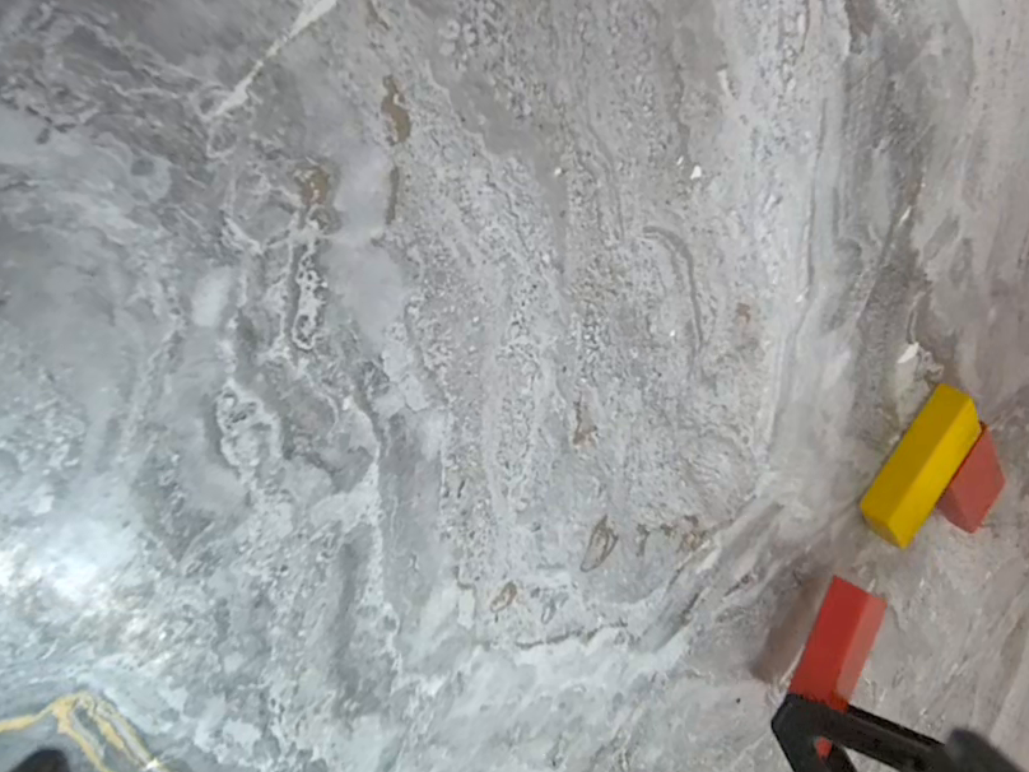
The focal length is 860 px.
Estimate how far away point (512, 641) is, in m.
0.233
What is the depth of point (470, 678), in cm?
22.7
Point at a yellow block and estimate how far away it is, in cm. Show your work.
Position in the image: (937, 443)
Endpoints: (877, 533), (968, 398)
Size in the image = √((968 - 877)² + (533 - 398)²) = 163 px
Physical size ≈ 6.2 cm
Distance = focal length · physical size / size in the image = 860 · 6.2 / 163 = 32.7 cm
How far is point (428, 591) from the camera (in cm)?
20.6
